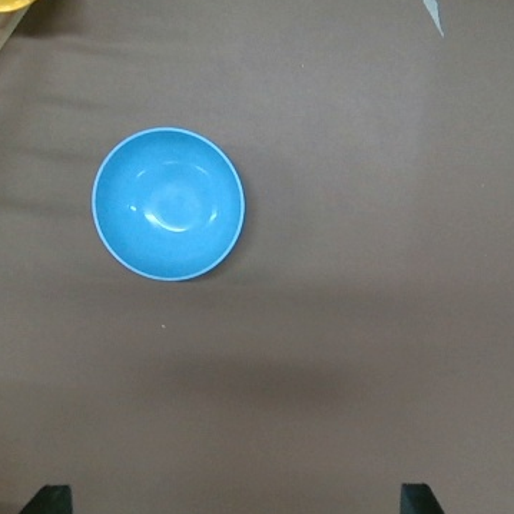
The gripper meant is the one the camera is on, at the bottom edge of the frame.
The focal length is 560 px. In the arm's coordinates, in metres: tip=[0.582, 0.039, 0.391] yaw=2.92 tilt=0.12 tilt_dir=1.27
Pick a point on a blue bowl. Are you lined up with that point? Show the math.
Blue bowl: at (169, 192)
Where the gripper would land: (266, 265)
Error right in the image ≈ -0.089 m
Error up in the image ≈ 0.074 m
Image right, in the arm's axes = (cos(yaw), sin(yaw)) = (cos(2.92), sin(2.92)) = (-0.976, 0.220)
Image up, in the arm's axes = (-sin(yaw), cos(yaw)) = (-0.220, -0.976)
Move = error right × image right + error up × image up = -0.089 × (-0.976, 0.220) + 0.074 × (-0.220, -0.976) = (0.071, -0.092) m
Target = tip + move = (0.582, 0.039) + (0.071, -0.092) = (0.653, -0.053) m
Length of the move = √(0.071² + (-0.092)²) = 0.116 m
Lined up (within 0.02 m)? 0.116 ≥ 0.02, so no
